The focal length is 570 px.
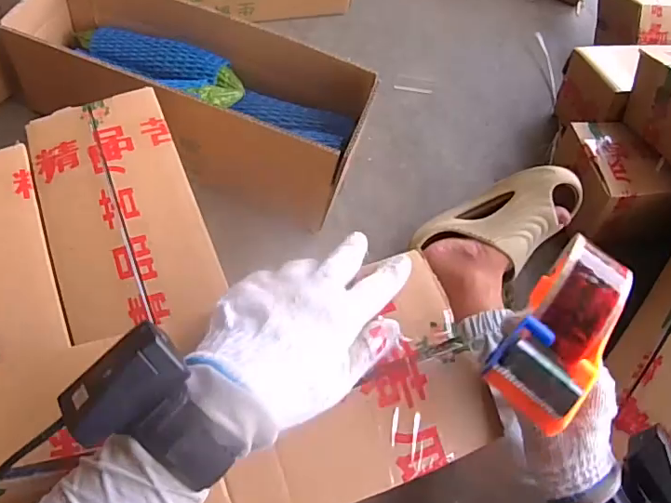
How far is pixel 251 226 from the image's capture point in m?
0.78

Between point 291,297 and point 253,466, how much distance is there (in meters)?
0.11

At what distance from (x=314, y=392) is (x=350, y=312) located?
2.37 inches

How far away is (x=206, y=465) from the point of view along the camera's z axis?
27.1 centimetres

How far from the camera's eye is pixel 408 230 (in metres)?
0.87

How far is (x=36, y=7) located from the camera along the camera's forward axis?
70.8cm

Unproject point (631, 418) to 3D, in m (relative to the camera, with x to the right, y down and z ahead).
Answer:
(0.381, 0.213, 0.634)

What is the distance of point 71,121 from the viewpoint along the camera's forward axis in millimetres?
552

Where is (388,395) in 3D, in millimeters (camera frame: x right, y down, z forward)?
(37, 96, 374)

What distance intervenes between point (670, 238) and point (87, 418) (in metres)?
0.83

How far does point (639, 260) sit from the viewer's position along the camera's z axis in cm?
78.3

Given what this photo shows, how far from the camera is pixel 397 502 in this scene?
0.69m

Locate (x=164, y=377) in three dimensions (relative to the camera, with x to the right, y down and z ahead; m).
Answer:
(-0.081, 0.062, 0.263)

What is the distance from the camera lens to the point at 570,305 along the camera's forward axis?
34.6 cm

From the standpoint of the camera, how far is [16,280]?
47.3 centimetres
